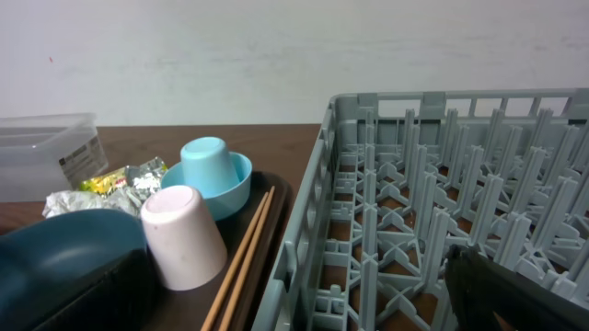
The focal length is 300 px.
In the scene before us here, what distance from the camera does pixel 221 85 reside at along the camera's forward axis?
0.617 m

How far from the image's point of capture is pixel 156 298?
0.284m

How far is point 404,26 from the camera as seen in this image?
1.654 ft

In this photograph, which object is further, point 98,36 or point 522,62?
point 98,36

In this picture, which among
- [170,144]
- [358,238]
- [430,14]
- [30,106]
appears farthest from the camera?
[30,106]

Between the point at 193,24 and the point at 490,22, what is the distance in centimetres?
51.8

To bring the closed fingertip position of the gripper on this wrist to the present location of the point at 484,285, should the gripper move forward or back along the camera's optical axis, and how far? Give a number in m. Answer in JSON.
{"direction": "back", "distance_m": 0.020}

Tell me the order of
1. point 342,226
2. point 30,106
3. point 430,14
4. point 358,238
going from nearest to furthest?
point 358,238
point 342,226
point 430,14
point 30,106

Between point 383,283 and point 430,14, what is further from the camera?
point 430,14

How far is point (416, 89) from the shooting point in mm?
549

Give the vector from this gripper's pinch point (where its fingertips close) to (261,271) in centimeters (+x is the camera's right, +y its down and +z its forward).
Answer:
(-3.0, 7.2, 20.2)

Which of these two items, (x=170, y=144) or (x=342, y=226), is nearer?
(x=342, y=226)

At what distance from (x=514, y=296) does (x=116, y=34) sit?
2.424 ft

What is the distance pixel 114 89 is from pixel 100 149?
22.4 centimetres

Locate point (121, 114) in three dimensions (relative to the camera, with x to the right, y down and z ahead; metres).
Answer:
(-0.403, -0.118, 0.700)

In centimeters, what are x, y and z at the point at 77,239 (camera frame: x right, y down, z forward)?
(-24.6, 8.7, 34.0)

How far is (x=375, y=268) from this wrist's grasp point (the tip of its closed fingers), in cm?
12.1

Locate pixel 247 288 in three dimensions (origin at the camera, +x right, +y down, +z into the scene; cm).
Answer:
(-4.2, 11.6, 28.0)

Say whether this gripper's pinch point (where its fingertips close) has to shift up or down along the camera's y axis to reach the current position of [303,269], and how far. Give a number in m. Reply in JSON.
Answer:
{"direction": "down", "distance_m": 0.044}

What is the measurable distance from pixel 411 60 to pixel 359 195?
0.301m

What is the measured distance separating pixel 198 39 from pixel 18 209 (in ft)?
1.339

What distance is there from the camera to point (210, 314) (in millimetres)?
256

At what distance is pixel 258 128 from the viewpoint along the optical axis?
622 mm

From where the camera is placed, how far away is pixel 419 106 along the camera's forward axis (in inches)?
17.78

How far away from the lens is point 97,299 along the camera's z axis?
0.072 metres

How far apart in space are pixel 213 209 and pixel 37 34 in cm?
63.5

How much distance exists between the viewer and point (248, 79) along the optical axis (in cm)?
60.0
